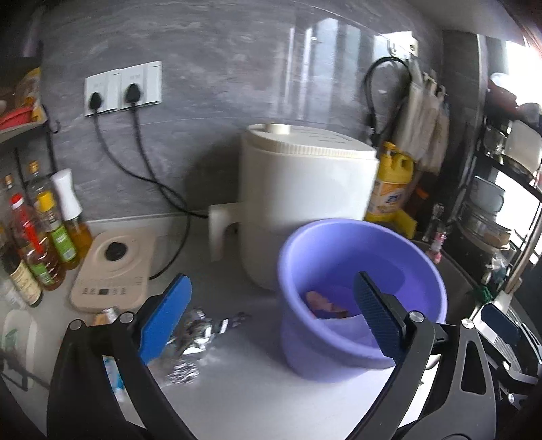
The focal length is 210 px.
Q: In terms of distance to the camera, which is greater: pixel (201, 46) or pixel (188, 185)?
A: Pixel (188, 185)
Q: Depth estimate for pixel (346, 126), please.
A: 46.0 centimeters
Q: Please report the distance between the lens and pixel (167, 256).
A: 39.7 centimeters
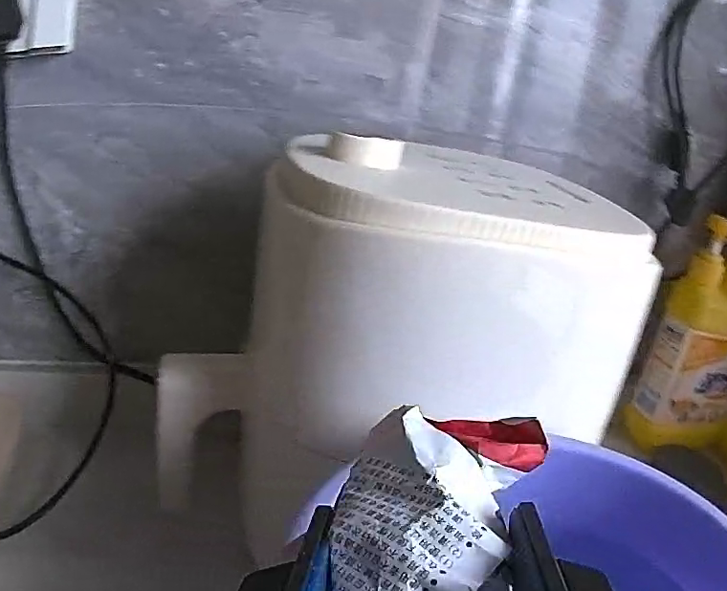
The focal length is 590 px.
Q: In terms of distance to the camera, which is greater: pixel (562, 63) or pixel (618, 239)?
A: Pixel (562, 63)
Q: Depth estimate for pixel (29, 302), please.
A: 42.3 centimeters
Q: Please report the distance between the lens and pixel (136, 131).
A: 39.4 centimeters
